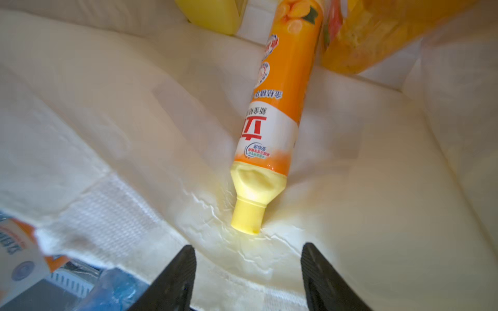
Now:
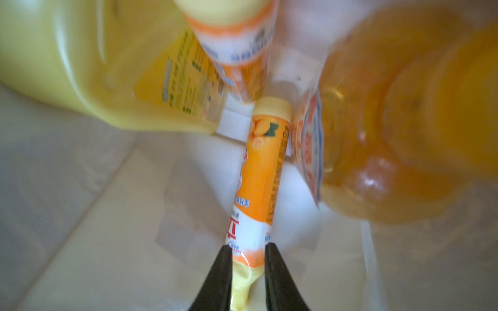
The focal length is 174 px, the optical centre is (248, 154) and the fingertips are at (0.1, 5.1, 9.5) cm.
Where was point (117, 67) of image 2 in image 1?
out of view
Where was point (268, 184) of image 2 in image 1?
[303, 77]
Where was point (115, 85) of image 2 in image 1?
out of view
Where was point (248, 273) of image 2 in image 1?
[275, 182]
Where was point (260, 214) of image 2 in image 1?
[293, 110]
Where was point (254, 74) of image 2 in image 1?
out of view
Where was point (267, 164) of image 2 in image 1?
[305, 52]
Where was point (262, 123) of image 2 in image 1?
[300, 4]
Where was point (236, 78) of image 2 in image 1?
out of view
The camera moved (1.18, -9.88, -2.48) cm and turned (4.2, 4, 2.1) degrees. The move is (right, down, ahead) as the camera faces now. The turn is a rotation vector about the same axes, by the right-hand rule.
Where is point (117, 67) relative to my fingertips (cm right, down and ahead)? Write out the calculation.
In image 1: out of view, so can't triangulate
Depth by eye ≈ 7.6 cm
Right of the camera ≈ -5.7 cm
Down from the camera ≈ -3.6 cm
From the fingertips = (right, down, depth) - fingertips = (-5.7, -3.6, 7.6) - (0.1, 5.1, 9.5) = (-5.8, -8.7, -1.9) cm
Between the fingers? no
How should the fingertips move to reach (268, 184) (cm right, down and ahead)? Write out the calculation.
In image 1: (303, 77)
Lens distortion: small
Without the rotation = (303, 77) rotated by (-4.2, -4, -2.1) degrees = (286, 91)
Shift in y = 91 - 184 = -93 px
Pixels from centre = 91 - 154 = -63 px
Depth = (focal length · move down - pixels from centre · move ahead) / shift = (174 · (-9.88) - (-63) · (-2.48)) / (-93) = (-1719.12 - 156.24) / (-93) = -1875.36 / (-93) = 20.2 cm
Right of the camera ≈ 2.3 cm
Down from the camera ≈ 3.2 cm
From the fingertips = (right, down, depth) - fingertips = (2.3, 3.2, 20.2) - (0.1, 5.1, 9.5) = (2.2, -1.9, 10.7) cm
Between the fingers? no
